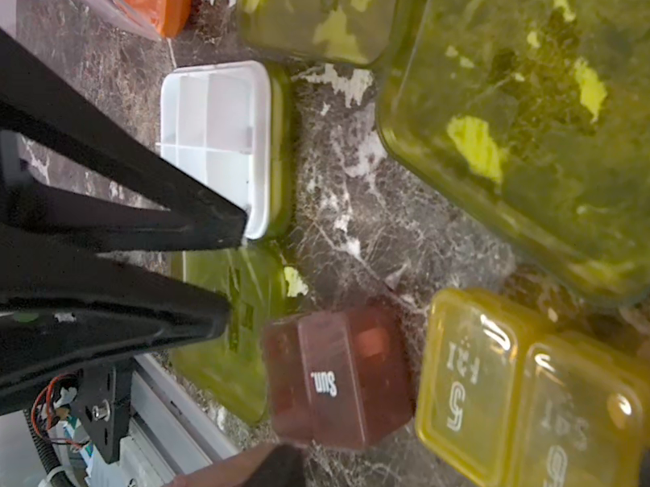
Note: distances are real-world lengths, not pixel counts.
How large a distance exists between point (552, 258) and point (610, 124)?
35mm

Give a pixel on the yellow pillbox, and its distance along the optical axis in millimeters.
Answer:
(538,423), 116 millimeters

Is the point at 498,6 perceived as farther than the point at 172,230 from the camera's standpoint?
No

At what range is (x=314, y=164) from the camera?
21.9 centimetres

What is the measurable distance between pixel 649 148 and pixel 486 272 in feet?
0.195

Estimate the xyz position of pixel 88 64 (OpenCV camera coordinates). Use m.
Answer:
(-0.164, -0.123, 0.434)

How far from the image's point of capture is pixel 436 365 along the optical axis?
0.142 m

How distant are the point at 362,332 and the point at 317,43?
10.2cm

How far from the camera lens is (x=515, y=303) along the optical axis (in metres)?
0.135

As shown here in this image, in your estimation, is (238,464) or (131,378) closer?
(238,464)

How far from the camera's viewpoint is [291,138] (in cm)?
22.5

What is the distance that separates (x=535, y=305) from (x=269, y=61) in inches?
5.96

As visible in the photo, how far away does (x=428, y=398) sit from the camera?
0.475 feet

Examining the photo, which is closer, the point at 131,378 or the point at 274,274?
the point at 274,274

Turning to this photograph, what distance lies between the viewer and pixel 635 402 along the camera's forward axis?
0.321ft

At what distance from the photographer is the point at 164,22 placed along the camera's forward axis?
28.1 cm

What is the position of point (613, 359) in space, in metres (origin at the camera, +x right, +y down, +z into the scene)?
(0.060, 0.023, 0.106)

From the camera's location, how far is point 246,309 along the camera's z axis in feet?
0.883
